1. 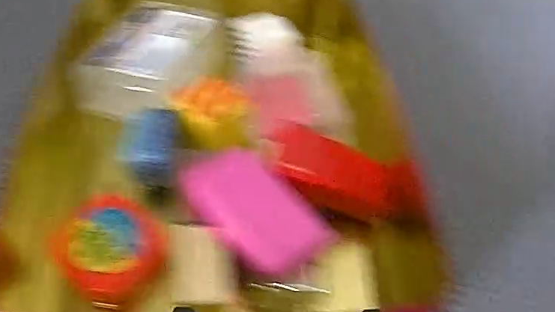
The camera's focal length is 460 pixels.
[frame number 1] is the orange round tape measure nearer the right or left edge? left
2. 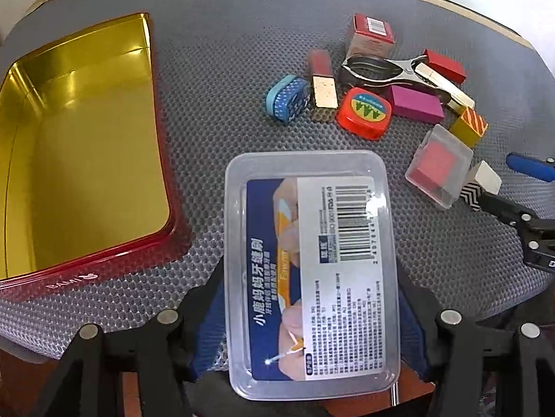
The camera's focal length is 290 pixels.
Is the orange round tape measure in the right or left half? right
